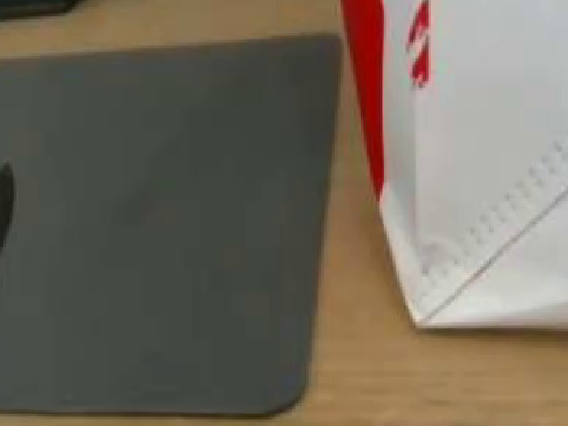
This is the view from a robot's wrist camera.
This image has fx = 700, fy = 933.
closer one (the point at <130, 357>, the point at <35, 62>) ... the point at <130, 357>
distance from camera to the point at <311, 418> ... 237 mm
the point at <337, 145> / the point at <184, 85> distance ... 170 mm
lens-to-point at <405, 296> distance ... 262 mm
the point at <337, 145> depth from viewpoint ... 411 mm
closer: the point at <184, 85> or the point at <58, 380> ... the point at <58, 380>
